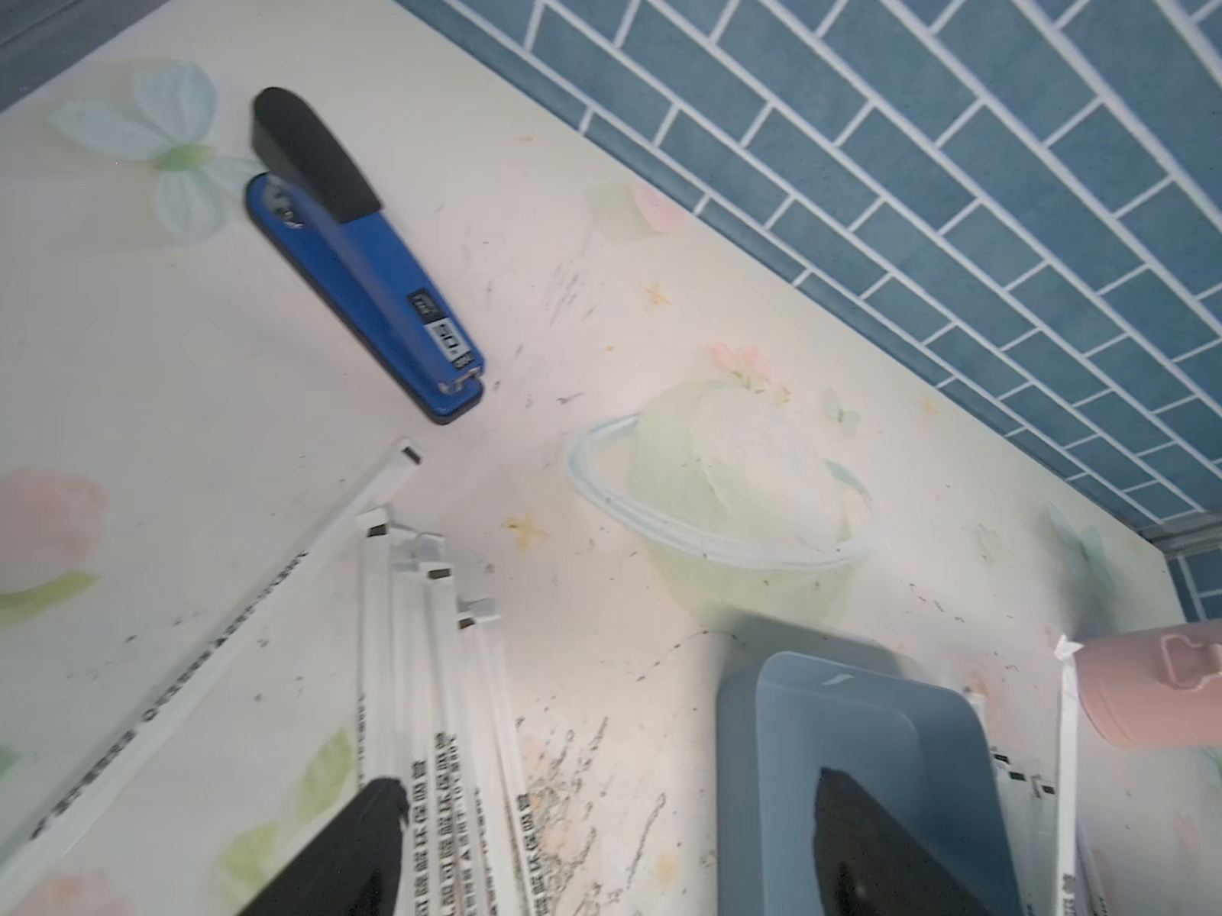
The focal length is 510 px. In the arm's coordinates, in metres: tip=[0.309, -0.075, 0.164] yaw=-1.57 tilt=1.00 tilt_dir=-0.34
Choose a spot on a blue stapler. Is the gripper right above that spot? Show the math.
Blue stapler: pixel (315, 208)
Going straight down, the gripper lands at: (437, 765)
Gap right in the image ≈ -0.094 m
Gap up in the image ≈ 0.219 m
Image right, in the arm's axes = (cos(yaw), sin(yaw)) = (cos(-1.57), sin(-1.57)) = (0.001, -1.000)
Image up, in the arm's axes = (-sin(yaw), cos(yaw)) = (1.000, 0.001)
Move = gap right × image right + gap up × image up = -0.094 × (0.001, -1.000) + 0.219 × (1.000, 0.001) = (0.219, 0.094) m
Target = tip + move = (0.309, -0.075) + (0.219, 0.094) = (0.528, 0.019) m
Distance to move = √(0.219² + 0.094²) = 0.238 m
Lined up (within 0.02 m)? 0.238 ≥ 0.02, so no
